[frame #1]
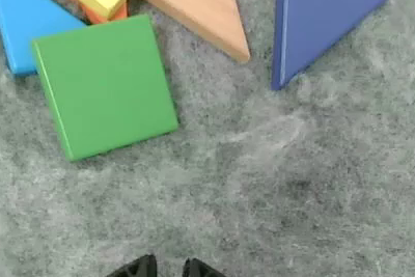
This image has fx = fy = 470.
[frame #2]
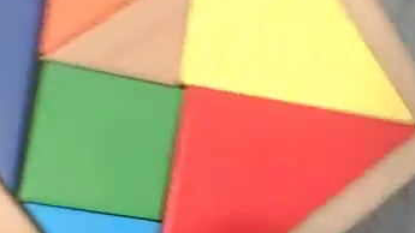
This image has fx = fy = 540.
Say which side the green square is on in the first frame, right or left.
left
